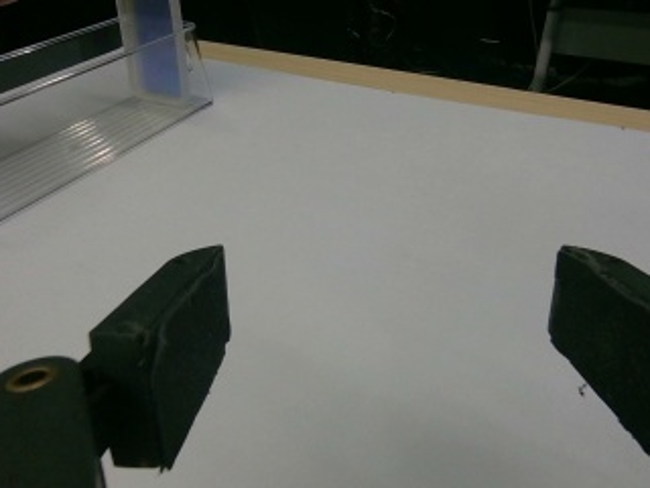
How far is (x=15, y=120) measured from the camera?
1.236ft

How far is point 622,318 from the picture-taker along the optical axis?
0.239 ft

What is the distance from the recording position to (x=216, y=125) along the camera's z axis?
0.41m

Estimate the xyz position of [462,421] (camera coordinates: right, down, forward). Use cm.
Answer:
(5.7, 7.4, 18.1)

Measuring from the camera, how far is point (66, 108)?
413mm

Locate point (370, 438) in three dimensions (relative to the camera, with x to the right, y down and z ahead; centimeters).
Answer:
(1.9, 8.0, 18.1)

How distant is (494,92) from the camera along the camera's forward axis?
44.7cm

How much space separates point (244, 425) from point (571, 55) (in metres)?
1.75

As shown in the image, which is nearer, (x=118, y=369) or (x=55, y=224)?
(x=118, y=369)

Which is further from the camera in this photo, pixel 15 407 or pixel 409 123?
pixel 409 123

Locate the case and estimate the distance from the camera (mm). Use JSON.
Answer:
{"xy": [151, 39], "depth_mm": 404}

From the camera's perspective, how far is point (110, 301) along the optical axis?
0.26m

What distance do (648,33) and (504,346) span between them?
1.56m

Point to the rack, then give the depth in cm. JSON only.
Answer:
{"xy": [45, 153], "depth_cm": 39.5}

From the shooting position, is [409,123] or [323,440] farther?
[409,123]

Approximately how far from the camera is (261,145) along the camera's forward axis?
373mm

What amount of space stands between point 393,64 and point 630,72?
97.4cm

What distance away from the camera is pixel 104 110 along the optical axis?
45.3 cm

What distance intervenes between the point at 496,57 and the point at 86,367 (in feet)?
6.38
